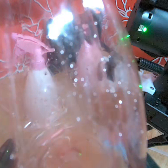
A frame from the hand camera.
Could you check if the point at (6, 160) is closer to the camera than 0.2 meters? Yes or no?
Yes

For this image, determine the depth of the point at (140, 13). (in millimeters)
147 millimeters

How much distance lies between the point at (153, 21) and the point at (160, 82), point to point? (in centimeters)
8.5 centimeters

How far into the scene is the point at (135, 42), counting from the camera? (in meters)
0.165 meters

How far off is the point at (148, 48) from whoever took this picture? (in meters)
0.164 meters

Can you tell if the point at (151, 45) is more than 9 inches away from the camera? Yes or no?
No

